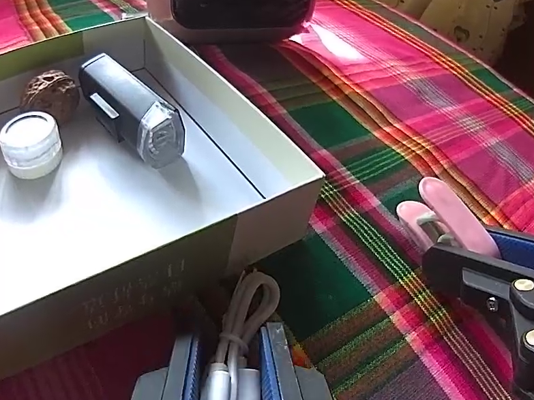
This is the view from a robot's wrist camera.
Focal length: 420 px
Q: For someone facing the lens head-on, which arm, right or left, would have to reach across their body to touch the open cardboard box near (160,258)?
A: Left.
Q: Pushing the open cardboard box near (160,258) leftward: does that bring it nearer the image centre?
A: No.
